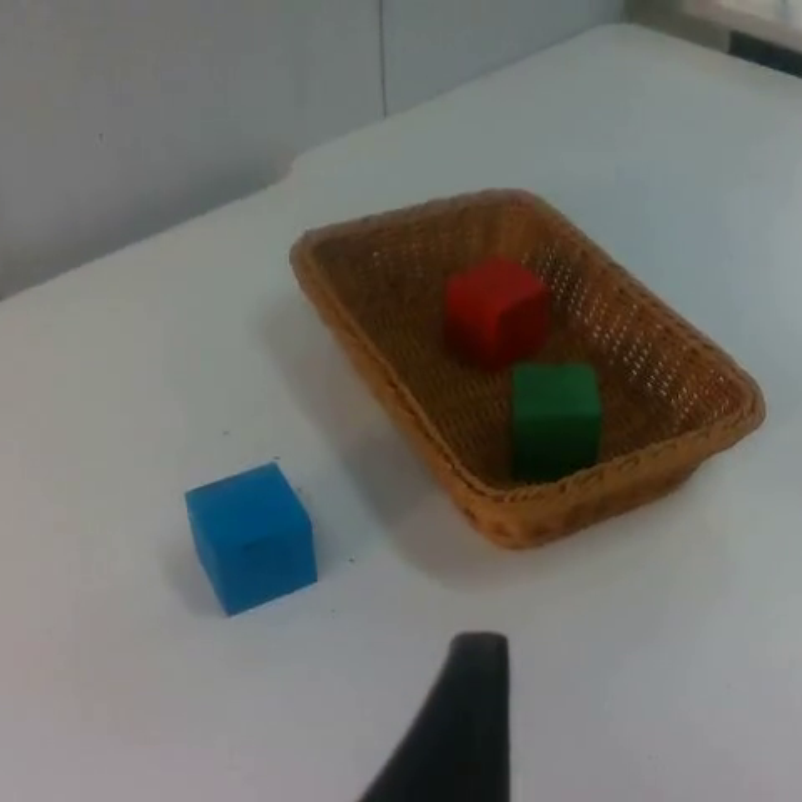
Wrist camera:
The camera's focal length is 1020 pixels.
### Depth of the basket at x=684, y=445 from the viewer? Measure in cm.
54.6cm.

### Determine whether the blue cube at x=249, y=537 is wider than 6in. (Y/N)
N.

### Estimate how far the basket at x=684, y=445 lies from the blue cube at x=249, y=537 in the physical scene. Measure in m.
0.230m.

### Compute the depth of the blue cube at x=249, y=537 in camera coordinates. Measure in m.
0.505m.

